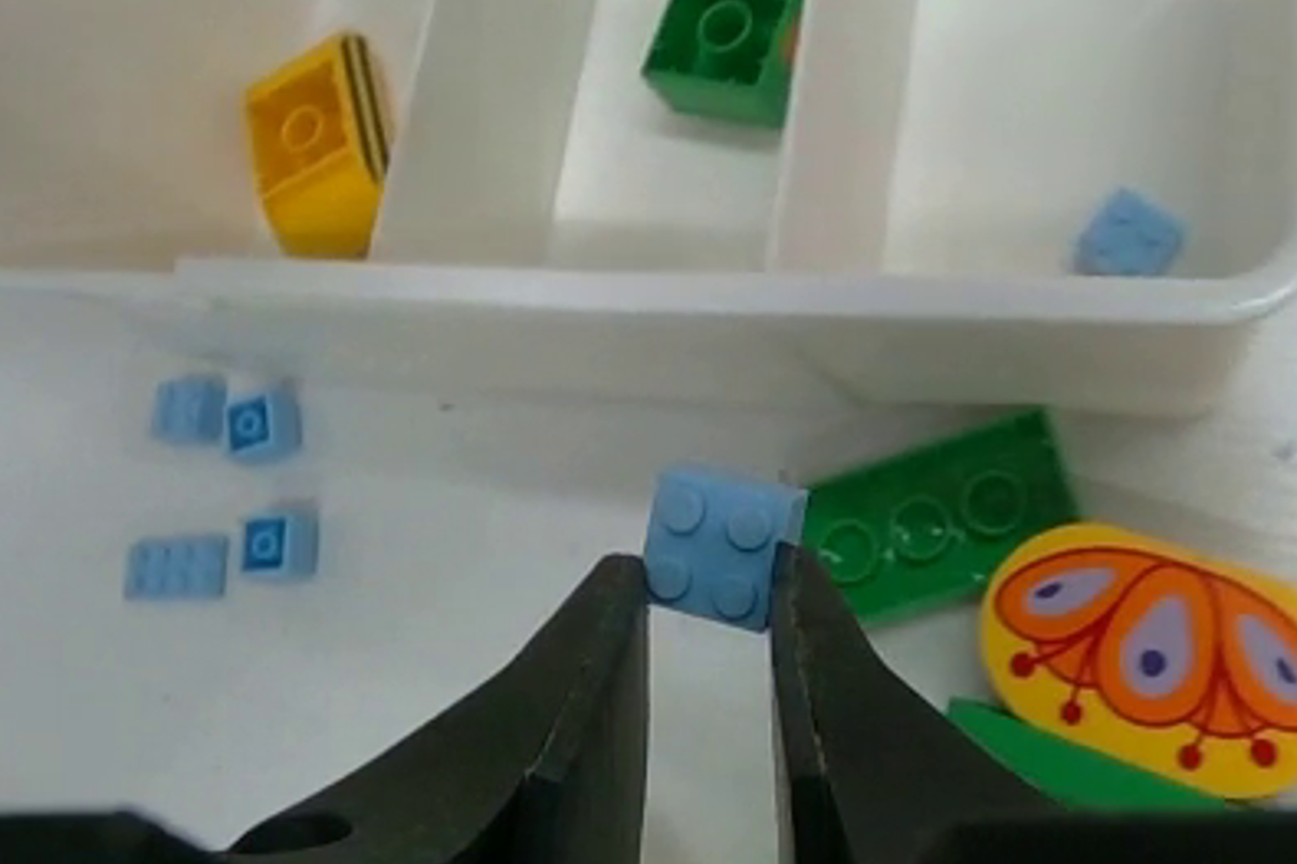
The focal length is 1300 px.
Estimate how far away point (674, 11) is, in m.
0.30
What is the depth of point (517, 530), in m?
0.31
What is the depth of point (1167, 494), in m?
0.26
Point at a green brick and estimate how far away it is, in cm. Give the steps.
Location: (917, 527)
Endpoints: (915, 450), (964, 596)
Apparent size = √((964 − 915)² + (596 − 450)²) = 154 px
Physical size ≈ 3.2 cm
Distance from the camera = focal length × physical size ÷ apparent size = 1300 × 3.2 ÷ 154 = 27.0 cm
